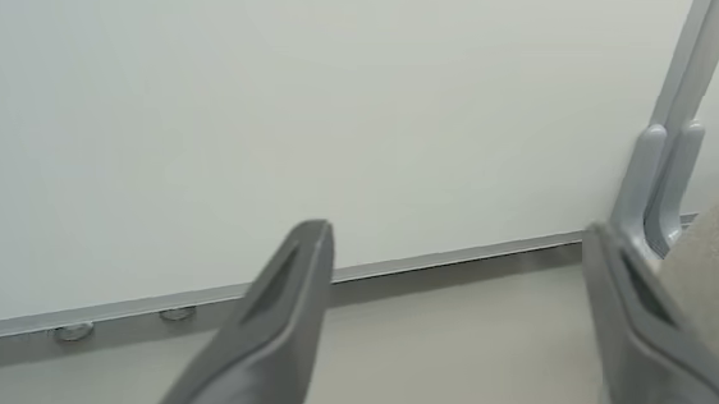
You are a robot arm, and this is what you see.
Prompt: Can you tell how far the spot at (387, 306) is from the camera?
Response: About 30.5 in.

Prompt: How far does the spot at (439, 31) lie from the point of view of this shot?
Response: About 22.9 in.

Prompt: If you stretched a string from the spot at (210, 315) straight to the spot at (531, 138), how long would it be?
Response: About 16.7 in.

Prompt: farther from camera: the spot at (571, 212) than the spot at (17, 232)? Return a boolean.
Response: True

Prompt: Where along the depth axis is the spot at (210, 315), counting from the camera?
Response: About 29.4 in.

Prompt: Guess how far the spot at (531, 138) is from the lens.
Response: About 27.1 in.

Prompt: camera to the spot at (384, 388) distance pls
Response: About 26.3 in.

